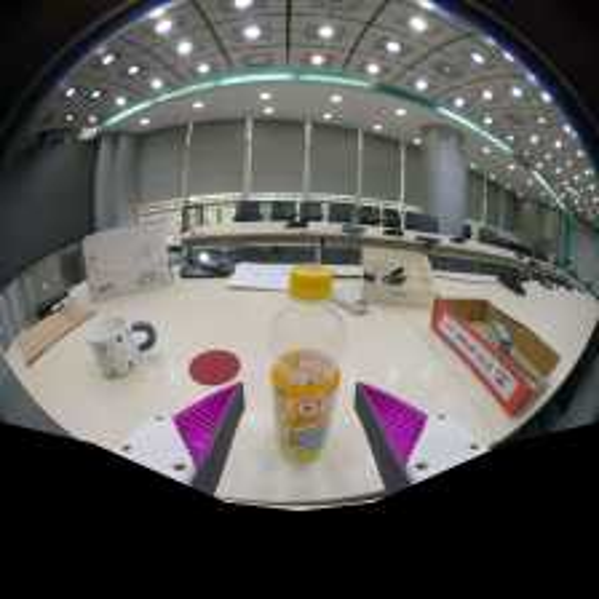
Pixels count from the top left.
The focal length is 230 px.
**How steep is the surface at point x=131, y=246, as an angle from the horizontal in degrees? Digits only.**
89

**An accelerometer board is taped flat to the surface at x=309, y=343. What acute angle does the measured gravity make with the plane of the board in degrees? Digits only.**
27

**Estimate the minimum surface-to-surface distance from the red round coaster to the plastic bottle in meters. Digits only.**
0.154

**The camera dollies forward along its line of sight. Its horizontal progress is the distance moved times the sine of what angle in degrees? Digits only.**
66

